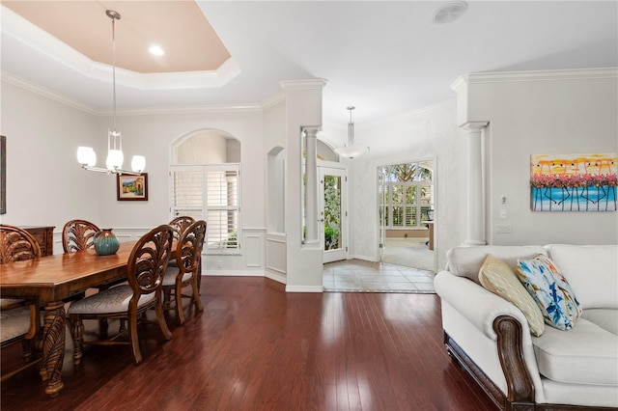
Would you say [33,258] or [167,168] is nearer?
[33,258]

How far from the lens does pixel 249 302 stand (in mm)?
3527

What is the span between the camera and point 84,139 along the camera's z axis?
4742 millimetres

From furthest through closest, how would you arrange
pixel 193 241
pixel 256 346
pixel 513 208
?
pixel 513 208, pixel 193 241, pixel 256 346

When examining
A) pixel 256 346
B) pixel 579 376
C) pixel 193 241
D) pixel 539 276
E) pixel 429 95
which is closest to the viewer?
pixel 579 376

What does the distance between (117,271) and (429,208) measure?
10.4 meters

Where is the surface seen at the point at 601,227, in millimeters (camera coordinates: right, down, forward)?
(3686, 274, 3457)

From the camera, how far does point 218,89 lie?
163 inches

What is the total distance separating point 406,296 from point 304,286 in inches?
55.5

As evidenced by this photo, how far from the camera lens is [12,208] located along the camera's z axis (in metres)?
3.65

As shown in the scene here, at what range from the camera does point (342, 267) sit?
5.43 m

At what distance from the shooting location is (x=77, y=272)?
1.98 metres

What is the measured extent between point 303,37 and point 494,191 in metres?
3.03

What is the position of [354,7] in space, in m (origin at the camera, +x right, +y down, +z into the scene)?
(0.40, -1.72, 2.38)

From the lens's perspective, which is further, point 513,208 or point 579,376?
point 513,208

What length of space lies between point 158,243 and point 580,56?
4.92 m

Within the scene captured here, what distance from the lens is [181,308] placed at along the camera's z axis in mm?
2895

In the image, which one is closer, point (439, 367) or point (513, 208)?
point (439, 367)

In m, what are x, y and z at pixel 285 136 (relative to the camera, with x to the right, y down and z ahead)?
(-0.37, -1.09, 4.31)

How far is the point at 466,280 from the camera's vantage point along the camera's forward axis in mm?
2037

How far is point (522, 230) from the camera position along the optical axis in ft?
11.7

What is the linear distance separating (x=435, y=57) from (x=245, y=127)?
122 inches

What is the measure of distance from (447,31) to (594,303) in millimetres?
2657
